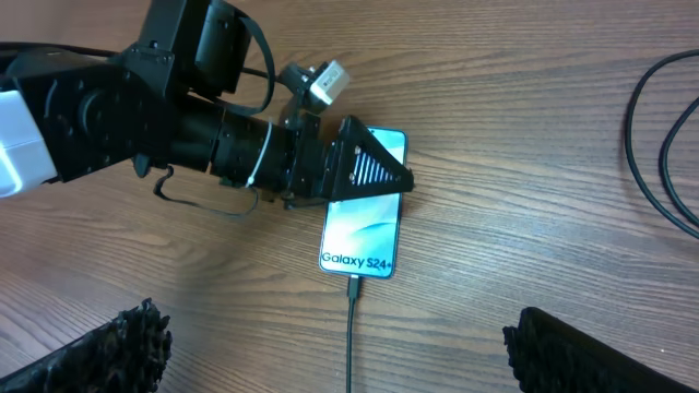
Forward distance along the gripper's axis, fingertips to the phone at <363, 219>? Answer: Looks like 25.7 cm.
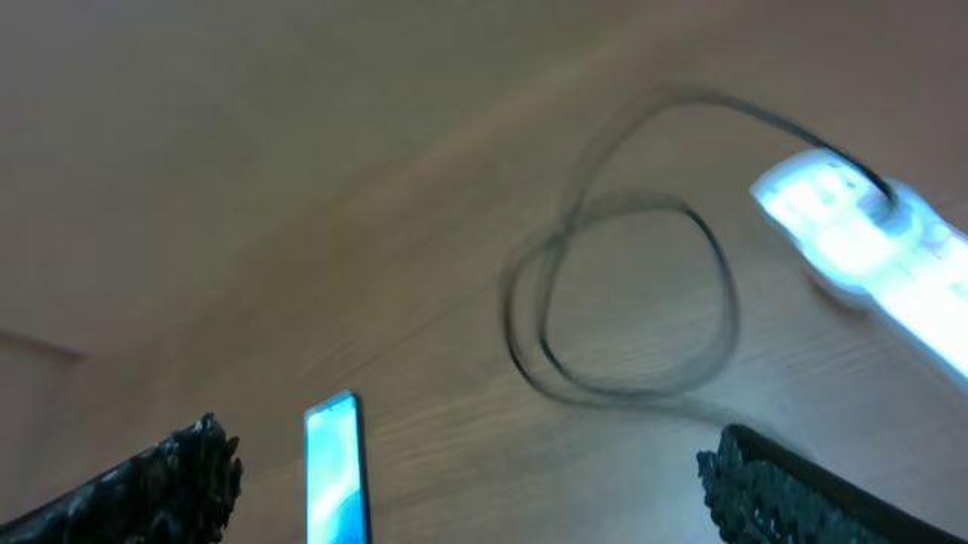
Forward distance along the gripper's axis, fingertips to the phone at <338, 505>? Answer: Looks like 26.4 cm.
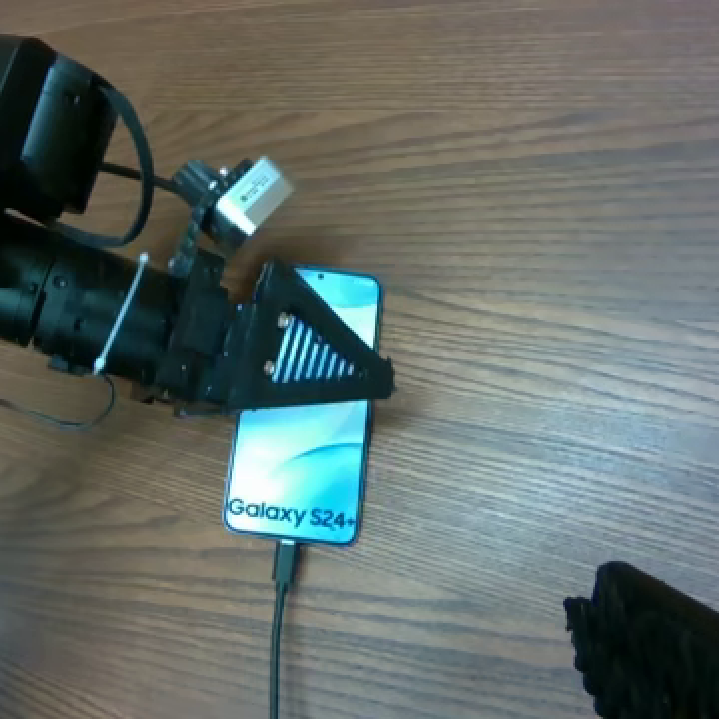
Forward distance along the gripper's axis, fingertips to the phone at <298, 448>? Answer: Looks like 24.3 cm.
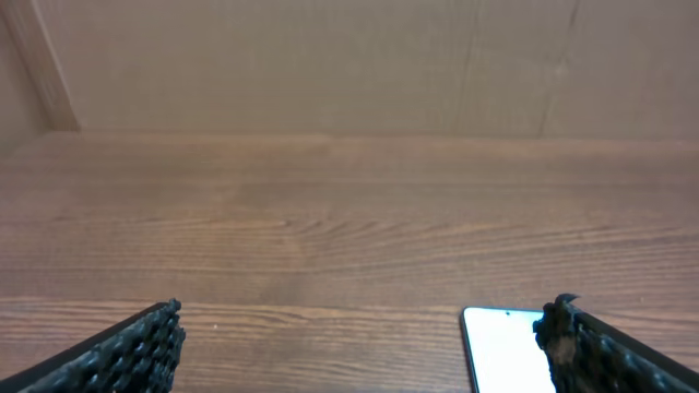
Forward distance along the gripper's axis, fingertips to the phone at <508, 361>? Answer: Looks like 10.7 cm.
